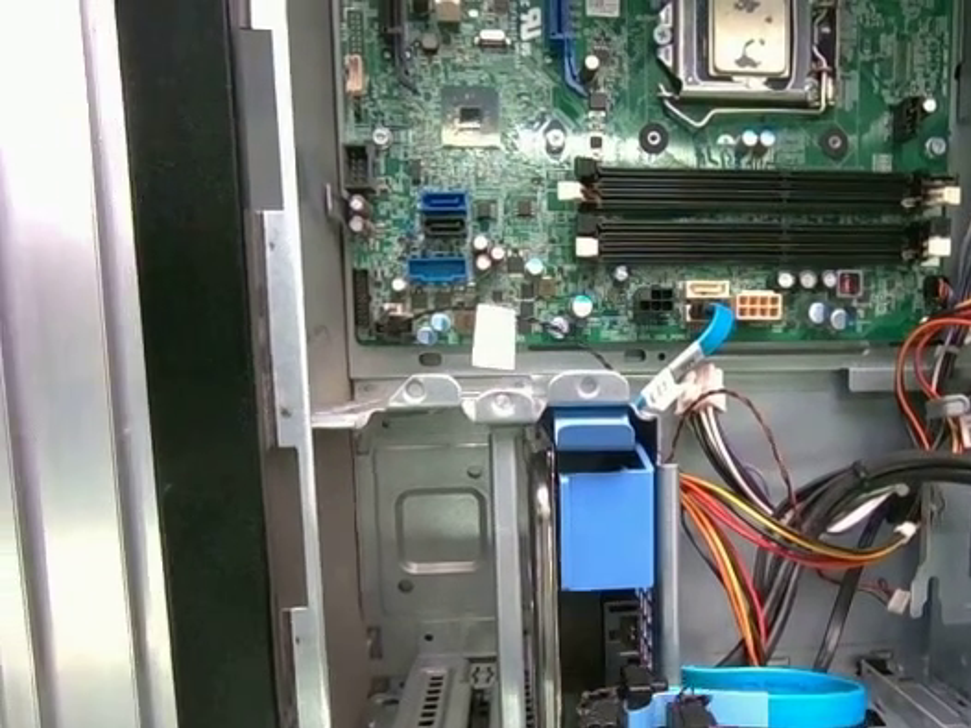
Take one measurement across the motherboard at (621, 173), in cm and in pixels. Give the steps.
Actual size ≈ 24.2 cm
Edge pixels: (344, 173), (946, 173)
Apparent size = 946 − 344 = 602 px
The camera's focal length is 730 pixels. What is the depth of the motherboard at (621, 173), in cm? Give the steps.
Distance from the camera = focal length × actual size ÷ apparent size = 730 × 24.2 ÷ 602 = 29.3 cm
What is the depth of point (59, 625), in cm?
29.8
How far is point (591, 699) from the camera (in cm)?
16.4
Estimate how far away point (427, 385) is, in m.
0.152
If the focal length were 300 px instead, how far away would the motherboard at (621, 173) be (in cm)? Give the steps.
Distance from the camera = focal length × actual size ÷ apparent size = 300 × 24.2 ÷ 602 = 12.1 cm
